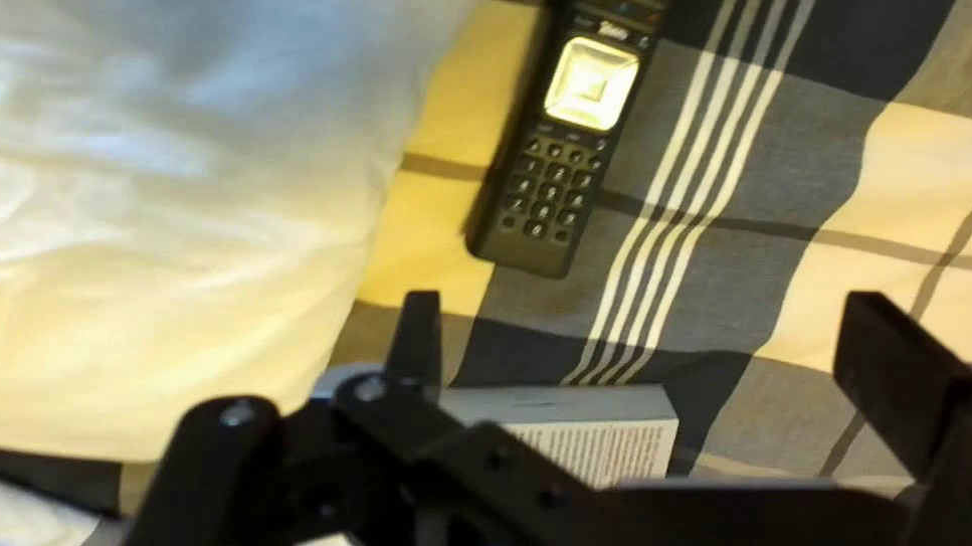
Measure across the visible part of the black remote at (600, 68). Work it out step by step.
Real size ≈ 4.2 cm
Edges: (548, 48), (638, 83)
Apparent size = √((638 - 548)² + (83 - 48)²) = 97 px
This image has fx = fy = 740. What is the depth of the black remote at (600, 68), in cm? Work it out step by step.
Depth = focal length × real size / apparent size = 740 × 4.2 / 97 = 32.0 cm
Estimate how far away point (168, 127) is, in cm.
24.3
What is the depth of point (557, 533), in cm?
7.8
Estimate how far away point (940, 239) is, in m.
0.389
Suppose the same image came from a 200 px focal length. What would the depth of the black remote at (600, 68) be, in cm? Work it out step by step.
Depth = focal length × real size / apparent size = 200 × 4.2 / 97 = 8.7 cm
